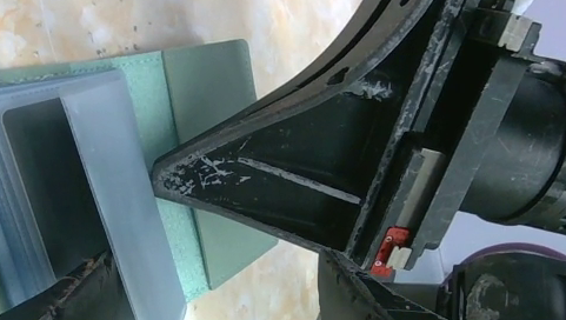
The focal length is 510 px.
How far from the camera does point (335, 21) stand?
0.43 m

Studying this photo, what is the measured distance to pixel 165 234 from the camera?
18.6 centimetres

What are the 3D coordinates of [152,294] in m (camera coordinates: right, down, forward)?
(-0.045, 0.046, 0.169)

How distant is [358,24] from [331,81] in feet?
0.10

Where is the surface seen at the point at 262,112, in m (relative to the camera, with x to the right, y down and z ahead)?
(-0.008, -0.017, 0.185)

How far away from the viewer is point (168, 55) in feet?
0.67

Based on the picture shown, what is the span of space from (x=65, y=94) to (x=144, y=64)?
6.0 centimetres

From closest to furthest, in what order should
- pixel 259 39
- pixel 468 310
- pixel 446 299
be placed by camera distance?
pixel 259 39 < pixel 468 310 < pixel 446 299

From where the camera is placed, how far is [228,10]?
27.4 cm

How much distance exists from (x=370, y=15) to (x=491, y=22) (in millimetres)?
45

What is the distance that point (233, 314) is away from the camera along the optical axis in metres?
0.25

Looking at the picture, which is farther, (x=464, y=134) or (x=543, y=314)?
(x=543, y=314)

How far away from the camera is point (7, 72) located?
0.15 metres

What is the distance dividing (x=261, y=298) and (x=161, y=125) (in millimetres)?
126

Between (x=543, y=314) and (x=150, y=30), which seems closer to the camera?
(x=150, y=30)

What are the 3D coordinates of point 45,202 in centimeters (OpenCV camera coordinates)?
(-7.2, 1.3, 14.6)

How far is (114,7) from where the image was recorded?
19.4 cm

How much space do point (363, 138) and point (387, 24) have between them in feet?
0.13

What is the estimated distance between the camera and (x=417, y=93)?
0.17m

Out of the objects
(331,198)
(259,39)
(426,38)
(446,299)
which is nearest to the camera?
(426,38)

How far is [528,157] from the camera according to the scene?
0.19 meters

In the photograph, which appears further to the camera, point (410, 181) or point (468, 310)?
point (468, 310)

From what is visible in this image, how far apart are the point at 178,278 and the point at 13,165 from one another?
0.08 m
